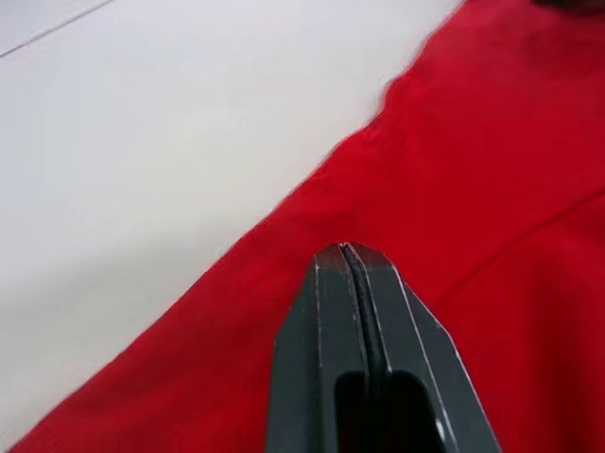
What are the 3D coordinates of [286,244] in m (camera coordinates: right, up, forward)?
(-0.005, -0.005, 0.105)

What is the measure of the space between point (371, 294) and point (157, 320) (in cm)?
5.7

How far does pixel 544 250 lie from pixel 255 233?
0.275ft

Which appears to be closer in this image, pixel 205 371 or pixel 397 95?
pixel 205 371

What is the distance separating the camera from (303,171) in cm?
12.8

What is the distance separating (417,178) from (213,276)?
0.073 metres

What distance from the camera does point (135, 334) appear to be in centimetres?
9.3

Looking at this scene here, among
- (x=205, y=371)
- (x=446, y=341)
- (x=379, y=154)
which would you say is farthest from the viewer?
(x=379, y=154)

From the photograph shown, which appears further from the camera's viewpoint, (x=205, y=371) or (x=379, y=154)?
(x=379, y=154)

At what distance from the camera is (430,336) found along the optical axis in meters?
0.062

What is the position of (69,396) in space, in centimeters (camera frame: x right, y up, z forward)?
(-5.7, -4.2, 8.9)

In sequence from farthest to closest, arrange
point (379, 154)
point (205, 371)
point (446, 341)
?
1. point (379, 154)
2. point (205, 371)
3. point (446, 341)

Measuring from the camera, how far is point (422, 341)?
61mm

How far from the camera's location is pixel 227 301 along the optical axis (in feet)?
0.316

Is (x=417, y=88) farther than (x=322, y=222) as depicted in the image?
Yes

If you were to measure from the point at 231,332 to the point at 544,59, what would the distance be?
0.599 feet

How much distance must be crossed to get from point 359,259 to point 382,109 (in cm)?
9.8

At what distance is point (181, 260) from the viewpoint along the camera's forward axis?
0.108 meters

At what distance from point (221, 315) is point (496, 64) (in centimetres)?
16.4

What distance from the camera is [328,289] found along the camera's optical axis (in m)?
0.068

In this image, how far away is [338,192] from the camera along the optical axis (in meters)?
0.118

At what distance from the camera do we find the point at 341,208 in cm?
11.4

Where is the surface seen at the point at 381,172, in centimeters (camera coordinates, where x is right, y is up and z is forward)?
(2.6, 1.8, 12.4)
